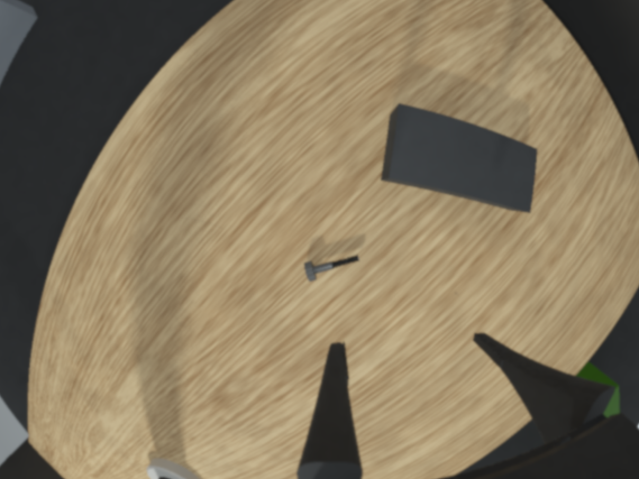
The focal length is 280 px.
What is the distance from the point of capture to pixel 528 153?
0.154 metres

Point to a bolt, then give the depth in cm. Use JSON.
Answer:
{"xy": [326, 266], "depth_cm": 19.1}

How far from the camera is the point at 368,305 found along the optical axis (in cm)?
20.5

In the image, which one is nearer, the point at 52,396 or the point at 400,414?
the point at 400,414

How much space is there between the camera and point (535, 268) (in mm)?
195

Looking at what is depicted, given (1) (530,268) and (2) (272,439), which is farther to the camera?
(2) (272,439)

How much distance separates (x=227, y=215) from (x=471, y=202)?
0.611ft

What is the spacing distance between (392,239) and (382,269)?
2.4 centimetres

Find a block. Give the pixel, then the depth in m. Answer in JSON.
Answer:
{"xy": [458, 159], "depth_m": 0.158}

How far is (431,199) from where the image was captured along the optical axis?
190mm

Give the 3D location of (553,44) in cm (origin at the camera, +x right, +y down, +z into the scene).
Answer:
(23.8, -20.4, 15.7)

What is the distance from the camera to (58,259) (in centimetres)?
21.2

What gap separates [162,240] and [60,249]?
160mm

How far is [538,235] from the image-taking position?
0.624 feet

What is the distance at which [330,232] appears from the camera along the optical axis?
19.7 centimetres

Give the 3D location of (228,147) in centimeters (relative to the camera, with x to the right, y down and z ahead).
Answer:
(-6.8, -6.9, 18.9)

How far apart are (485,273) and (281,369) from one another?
0.192m

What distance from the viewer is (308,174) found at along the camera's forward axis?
191 millimetres

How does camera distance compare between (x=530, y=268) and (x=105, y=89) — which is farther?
(x=105, y=89)
